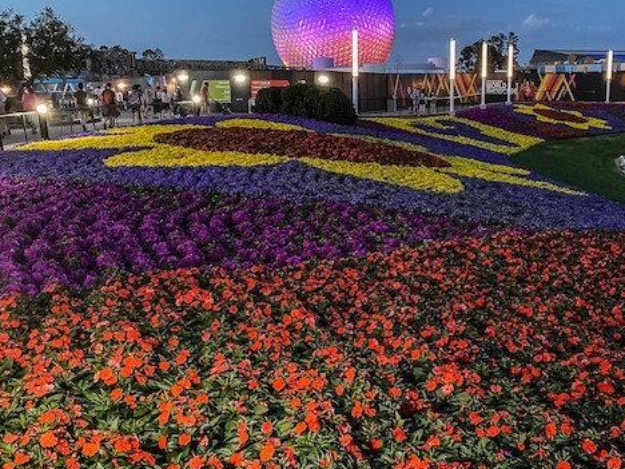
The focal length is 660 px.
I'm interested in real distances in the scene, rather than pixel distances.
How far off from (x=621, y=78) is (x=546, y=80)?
709 centimetres

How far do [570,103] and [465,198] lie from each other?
37.6 meters

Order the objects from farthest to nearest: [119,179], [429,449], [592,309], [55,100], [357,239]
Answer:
[55,100] → [119,179] → [357,239] → [592,309] → [429,449]

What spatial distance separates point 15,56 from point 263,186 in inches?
1621

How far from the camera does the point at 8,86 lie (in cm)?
4823

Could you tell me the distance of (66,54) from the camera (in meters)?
50.5

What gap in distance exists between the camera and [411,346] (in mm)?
6185

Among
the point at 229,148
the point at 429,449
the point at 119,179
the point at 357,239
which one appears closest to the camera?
the point at 429,449

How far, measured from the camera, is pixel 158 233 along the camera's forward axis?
31.9 ft

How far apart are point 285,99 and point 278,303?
17.9 m

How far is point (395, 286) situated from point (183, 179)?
19.4ft

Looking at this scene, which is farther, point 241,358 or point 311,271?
point 311,271

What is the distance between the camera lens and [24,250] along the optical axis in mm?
8413

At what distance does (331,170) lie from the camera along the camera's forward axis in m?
14.0

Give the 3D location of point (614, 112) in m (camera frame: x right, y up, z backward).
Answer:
(20.34, 8.20, -43.13)

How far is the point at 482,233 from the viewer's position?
10.6 m

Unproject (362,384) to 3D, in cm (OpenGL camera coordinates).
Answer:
(42, -123, -542)

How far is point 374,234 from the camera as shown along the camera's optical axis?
10168 mm

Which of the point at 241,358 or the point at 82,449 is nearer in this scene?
the point at 82,449

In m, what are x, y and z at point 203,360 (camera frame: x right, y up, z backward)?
(-0.95, -1.11, -5.93)

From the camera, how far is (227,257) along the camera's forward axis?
357 inches

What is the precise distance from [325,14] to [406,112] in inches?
678

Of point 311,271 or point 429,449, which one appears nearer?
point 429,449
